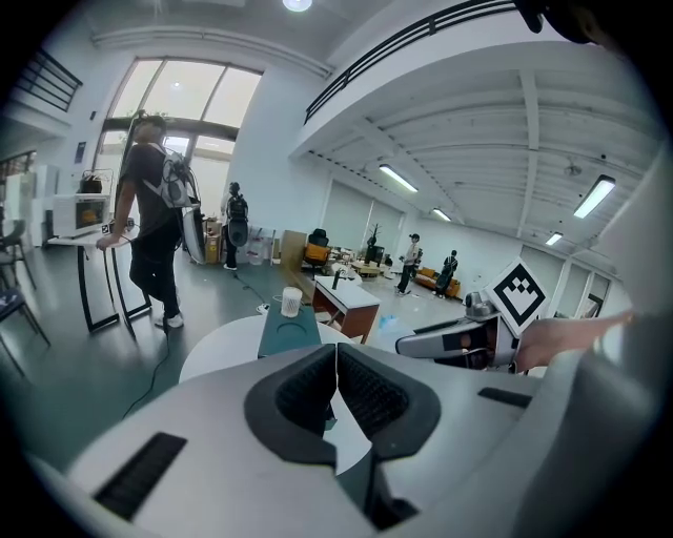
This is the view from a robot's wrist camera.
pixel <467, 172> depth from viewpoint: 2.2 m.
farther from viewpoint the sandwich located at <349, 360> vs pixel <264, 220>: No sandwich in this image.
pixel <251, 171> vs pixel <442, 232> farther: Pixel <442, 232>.
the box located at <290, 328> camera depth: 0.4 m.
